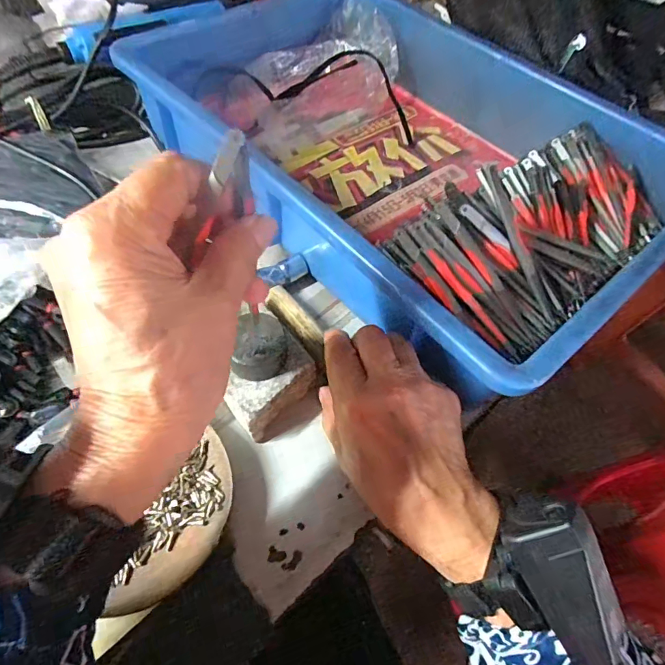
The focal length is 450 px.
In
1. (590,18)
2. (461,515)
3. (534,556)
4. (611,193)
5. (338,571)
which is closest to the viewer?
(534,556)

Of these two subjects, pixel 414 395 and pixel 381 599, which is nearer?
pixel 414 395

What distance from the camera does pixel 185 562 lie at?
224mm

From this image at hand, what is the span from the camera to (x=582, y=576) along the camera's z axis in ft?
0.602

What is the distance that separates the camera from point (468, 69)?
0.458 metres

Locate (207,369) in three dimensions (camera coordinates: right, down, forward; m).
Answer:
(-0.045, 0.014, 0.156)

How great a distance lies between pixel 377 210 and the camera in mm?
406

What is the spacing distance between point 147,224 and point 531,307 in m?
0.234

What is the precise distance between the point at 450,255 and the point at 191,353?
0.570ft

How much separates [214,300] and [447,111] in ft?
1.421

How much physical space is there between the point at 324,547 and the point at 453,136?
419mm

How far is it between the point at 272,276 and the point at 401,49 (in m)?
0.323

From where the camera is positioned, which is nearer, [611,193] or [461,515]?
[461,515]

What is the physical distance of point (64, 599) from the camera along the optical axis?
0.125m

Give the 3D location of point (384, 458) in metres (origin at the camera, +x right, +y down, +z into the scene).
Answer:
(0.027, 0.067, 0.230)

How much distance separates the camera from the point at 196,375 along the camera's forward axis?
0.153 metres

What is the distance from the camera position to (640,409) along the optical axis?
96.6 centimetres

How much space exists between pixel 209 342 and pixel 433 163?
1.213 ft

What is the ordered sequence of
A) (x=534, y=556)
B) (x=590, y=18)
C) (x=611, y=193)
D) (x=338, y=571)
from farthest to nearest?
(x=590, y=18) > (x=338, y=571) > (x=611, y=193) > (x=534, y=556)

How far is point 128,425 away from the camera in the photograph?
14.0 cm

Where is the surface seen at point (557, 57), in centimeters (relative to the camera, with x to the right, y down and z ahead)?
(24.1, -29.4, 51.4)

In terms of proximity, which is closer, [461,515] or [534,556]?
[534,556]

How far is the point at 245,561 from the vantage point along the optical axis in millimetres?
238
